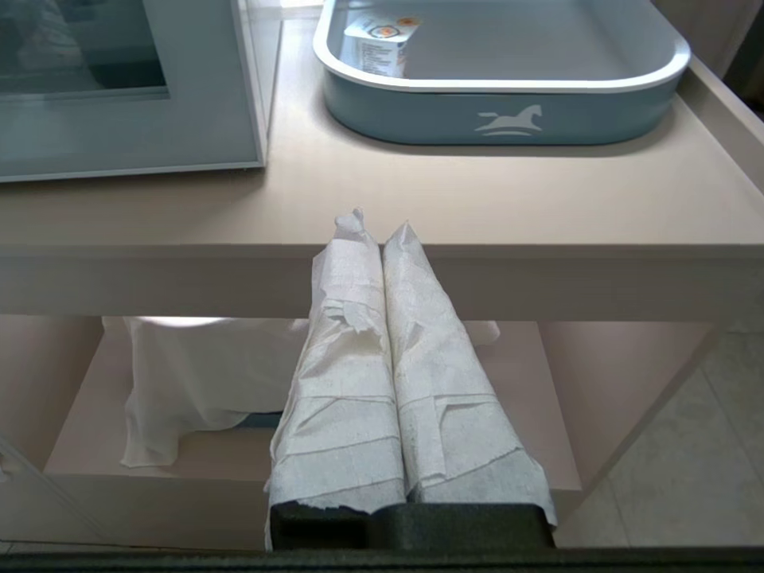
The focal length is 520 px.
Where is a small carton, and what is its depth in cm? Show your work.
Pixel: (376, 43)
Opposite edges: (344, 37), (404, 48)
Apparent size = √((404 − 344)² + (48 − 37)²) = 61 px
Physical size ≈ 6.1 cm
Depth = focal length × physical size ÷ apparent size = 520 × 6.1 ÷ 61 = 52.0 cm
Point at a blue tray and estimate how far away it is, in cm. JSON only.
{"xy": [508, 119], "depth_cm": 44.8}
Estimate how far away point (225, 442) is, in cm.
81.2
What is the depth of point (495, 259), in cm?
39.7
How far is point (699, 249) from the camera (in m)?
0.383
